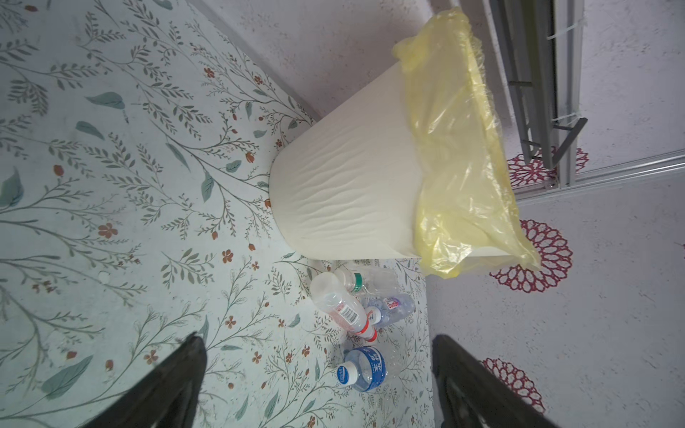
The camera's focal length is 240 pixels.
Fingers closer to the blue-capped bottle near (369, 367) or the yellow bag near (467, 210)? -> The yellow bag.
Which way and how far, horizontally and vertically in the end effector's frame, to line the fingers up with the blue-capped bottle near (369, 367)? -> Right 8.5 cm, down 32.1 cm.
